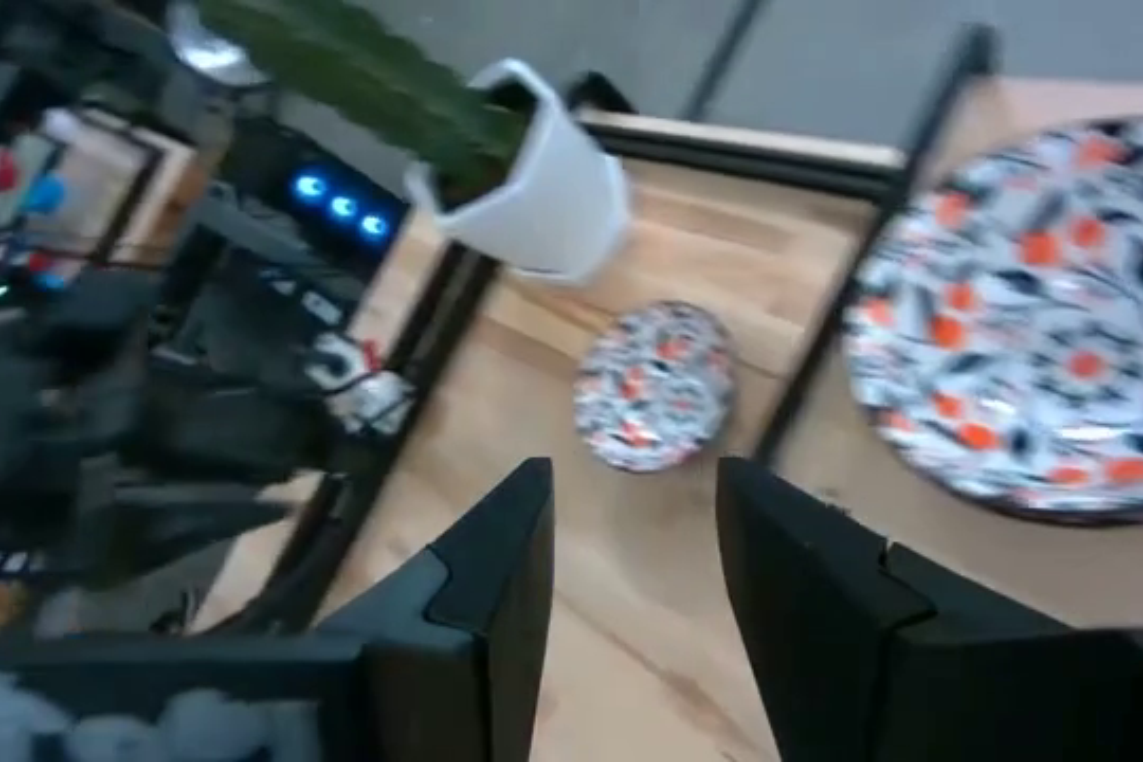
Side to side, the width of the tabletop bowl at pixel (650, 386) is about 11.2 centimetres.
